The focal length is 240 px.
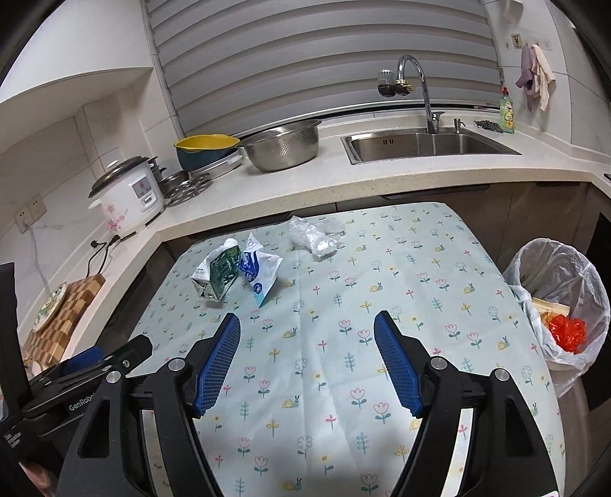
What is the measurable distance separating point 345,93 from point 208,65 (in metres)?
0.64

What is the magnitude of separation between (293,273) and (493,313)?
313 mm

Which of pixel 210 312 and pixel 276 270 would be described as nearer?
pixel 276 270

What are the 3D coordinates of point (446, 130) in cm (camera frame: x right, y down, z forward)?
(59.2, -53.7, 77.4)

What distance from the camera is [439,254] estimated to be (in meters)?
0.34

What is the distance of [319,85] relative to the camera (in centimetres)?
81.8

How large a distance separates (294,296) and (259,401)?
0.541ft

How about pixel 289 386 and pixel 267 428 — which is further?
pixel 289 386

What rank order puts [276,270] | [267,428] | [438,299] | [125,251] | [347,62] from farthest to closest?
1. [347,62]
2. [125,251]
3. [276,270]
4. [438,299]
5. [267,428]

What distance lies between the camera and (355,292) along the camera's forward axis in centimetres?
32.9

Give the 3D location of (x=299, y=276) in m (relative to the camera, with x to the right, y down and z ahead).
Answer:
(-0.013, 0.033, 0.387)

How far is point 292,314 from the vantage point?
32.8cm

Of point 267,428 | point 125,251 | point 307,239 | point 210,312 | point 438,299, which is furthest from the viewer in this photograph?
point 125,251

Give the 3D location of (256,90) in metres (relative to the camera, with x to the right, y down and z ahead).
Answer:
(-0.219, -0.729, 0.835)

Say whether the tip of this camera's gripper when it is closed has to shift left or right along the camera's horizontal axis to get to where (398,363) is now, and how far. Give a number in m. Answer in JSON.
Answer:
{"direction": "right", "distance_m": 0.036}

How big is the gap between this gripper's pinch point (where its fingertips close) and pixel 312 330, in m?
0.18

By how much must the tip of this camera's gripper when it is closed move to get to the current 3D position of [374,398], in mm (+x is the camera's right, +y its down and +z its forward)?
(69, 108, 76)

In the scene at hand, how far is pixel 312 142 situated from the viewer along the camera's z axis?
2.145ft

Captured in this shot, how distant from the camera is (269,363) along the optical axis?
10.67 inches

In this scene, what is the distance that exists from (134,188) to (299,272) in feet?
1.95

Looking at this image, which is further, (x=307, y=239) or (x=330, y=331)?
(x=307, y=239)

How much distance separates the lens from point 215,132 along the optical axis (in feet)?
3.15

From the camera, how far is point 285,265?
1.382 ft

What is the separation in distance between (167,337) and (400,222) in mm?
486

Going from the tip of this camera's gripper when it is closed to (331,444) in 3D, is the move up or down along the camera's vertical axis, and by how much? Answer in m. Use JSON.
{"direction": "down", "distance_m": 0.145}

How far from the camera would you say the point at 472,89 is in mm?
714

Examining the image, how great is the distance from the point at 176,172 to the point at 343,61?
0.95 meters
